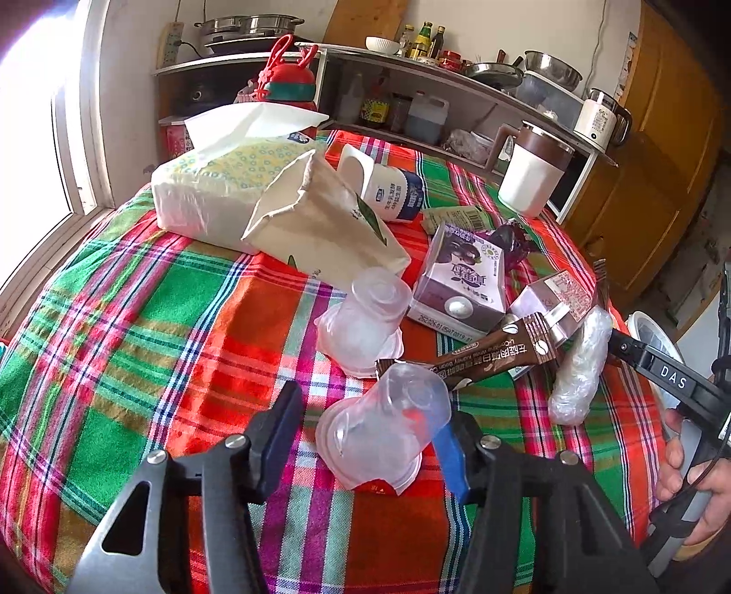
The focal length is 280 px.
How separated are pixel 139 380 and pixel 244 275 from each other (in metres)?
0.088

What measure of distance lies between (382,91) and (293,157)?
1.040 meters

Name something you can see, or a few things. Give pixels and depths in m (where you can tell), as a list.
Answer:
- brown coffee sachet (494, 354): 0.123 m
- white tissue pack (219, 188): 0.141 m
- clear plastic cup (383, 434)
- cream paper bag (320, 229): 0.145 m

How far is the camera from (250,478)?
0.064 metres

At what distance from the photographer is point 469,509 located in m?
0.096

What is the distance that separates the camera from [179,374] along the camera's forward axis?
0.365 ft

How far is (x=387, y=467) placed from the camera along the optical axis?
9.6 cm

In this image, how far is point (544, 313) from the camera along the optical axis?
0.402 feet

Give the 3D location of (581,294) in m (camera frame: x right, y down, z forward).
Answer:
(0.145, -0.013, 0.144)

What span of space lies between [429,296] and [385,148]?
0.321 m

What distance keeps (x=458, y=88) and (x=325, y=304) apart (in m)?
1.298

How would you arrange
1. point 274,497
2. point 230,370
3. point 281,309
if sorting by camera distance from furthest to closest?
point 281,309 > point 230,370 > point 274,497

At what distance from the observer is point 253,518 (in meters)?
0.080

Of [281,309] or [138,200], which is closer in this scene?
[281,309]

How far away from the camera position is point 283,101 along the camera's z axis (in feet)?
0.700

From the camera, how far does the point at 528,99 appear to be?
0.722 m

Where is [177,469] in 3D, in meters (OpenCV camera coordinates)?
(-0.056, 0.047, 0.062)

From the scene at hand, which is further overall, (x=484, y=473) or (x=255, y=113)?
(x=255, y=113)
